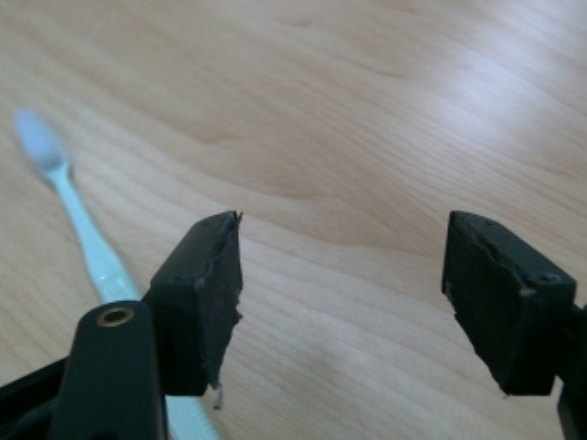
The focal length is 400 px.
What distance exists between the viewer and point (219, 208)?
178mm

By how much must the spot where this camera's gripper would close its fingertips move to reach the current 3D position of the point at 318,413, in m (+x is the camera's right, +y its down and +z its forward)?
(-0.005, 0.065, 0.035)

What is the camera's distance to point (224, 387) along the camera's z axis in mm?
147

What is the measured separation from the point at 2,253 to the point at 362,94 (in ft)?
0.601

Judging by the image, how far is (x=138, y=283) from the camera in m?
0.159

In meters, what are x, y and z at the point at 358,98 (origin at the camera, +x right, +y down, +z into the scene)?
(0.036, -0.068, 0.220)

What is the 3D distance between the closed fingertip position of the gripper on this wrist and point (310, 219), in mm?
71

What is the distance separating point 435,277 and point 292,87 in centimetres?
12.4

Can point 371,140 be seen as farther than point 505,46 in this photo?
No

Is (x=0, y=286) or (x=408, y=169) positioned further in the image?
(x=408, y=169)

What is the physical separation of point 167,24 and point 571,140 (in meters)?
0.244

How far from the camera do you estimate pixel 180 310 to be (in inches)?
2.76

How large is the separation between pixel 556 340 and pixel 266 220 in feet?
0.416

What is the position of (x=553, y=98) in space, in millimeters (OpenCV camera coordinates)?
(165, -78, 244)

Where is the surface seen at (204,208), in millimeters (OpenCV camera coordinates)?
(-39, -5, 177)

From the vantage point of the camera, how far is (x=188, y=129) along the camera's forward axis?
0.638 ft

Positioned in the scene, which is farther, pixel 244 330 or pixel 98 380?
pixel 244 330

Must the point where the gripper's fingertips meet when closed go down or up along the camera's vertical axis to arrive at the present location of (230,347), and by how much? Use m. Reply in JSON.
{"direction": "down", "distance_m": 0.042}

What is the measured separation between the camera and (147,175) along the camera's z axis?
0.180 meters

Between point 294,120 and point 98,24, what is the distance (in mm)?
117

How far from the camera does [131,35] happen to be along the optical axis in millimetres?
216

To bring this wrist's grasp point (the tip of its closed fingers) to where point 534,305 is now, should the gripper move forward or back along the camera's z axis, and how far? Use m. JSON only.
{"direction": "back", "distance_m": 0.046}

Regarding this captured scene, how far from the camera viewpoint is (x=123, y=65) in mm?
206

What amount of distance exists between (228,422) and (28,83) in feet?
0.585

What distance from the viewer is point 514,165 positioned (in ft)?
0.704

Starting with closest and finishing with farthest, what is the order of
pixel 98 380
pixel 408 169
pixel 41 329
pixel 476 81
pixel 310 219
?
pixel 98 380
pixel 41 329
pixel 310 219
pixel 408 169
pixel 476 81

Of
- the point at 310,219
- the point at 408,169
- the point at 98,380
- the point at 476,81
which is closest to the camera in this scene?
the point at 98,380
